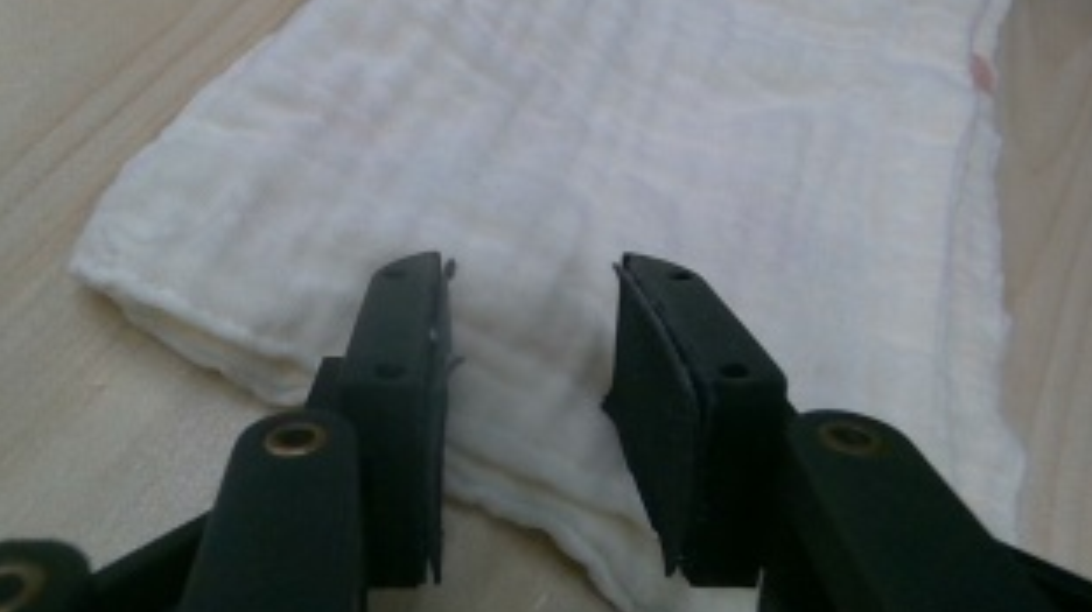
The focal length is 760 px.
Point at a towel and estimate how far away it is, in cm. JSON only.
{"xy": [635, 50], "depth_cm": 15.9}
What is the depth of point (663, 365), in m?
0.08
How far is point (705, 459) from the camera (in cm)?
7.3
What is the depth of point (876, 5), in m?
0.18
